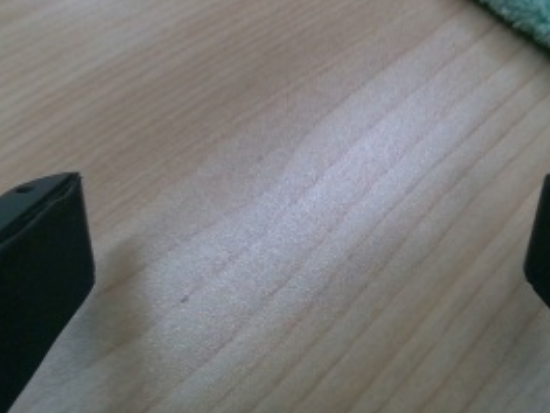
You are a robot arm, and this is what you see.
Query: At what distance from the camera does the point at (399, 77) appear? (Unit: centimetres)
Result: 12.9
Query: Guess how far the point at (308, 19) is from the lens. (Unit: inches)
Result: 5.4
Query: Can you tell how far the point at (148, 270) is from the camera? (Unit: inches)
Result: 4.2
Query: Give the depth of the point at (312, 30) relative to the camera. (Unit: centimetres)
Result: 13.6
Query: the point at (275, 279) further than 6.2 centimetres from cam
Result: Yes
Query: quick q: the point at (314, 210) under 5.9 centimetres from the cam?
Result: No
